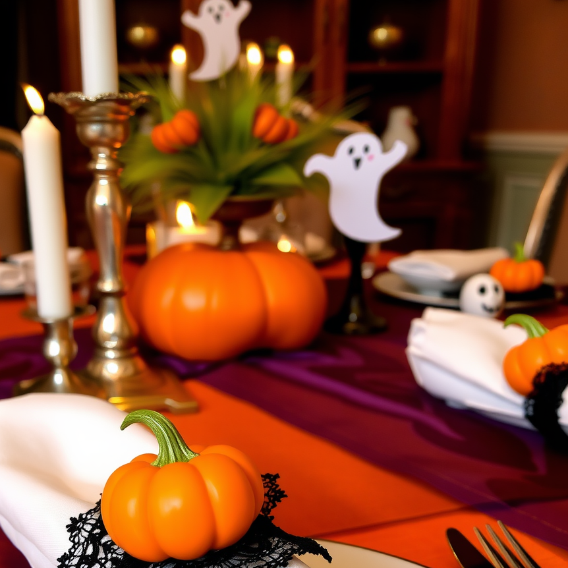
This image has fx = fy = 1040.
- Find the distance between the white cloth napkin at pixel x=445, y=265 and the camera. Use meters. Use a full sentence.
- The white cloth napkin at pixel x=445, y=265 is at a depth of 1.142 m.
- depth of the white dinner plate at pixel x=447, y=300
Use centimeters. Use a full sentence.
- Relative to the camera, the white dinner plate at pixel x=447, y=300 sits at a depth of 115.0 cm.
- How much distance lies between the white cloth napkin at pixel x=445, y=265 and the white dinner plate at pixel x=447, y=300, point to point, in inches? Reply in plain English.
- Straight-line distance, the white cloth napkin at pixel x=445, y=265 to the white dinner plate at pixel x=447, y=300: 1.5 in.
